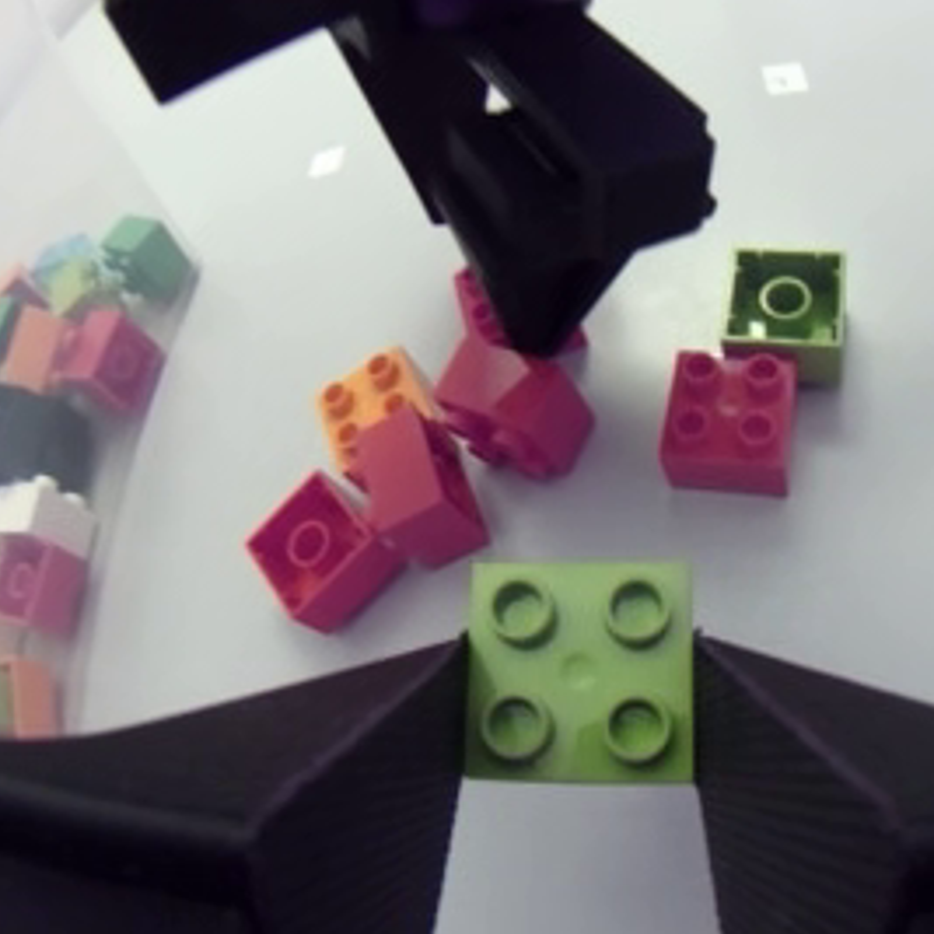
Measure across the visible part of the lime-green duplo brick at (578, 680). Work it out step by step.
True size ≈ 2.9 cm
Endpoints: (578, 564), (578, 781)
Size in pixels = 781 - 564 = 217 px
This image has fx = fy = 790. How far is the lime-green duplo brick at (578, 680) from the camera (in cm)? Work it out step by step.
Depth = focal length * true size / size in pixels = 790 * 2.9 / 217 = 10.6 cm
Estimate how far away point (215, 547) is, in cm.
24.3
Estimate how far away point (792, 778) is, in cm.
6.2
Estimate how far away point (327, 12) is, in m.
0.129
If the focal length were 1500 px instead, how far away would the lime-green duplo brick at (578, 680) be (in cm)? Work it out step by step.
Depth = focal length * true size / size in pixels = 1500 * 2.9 / 217 = 20.0 cm
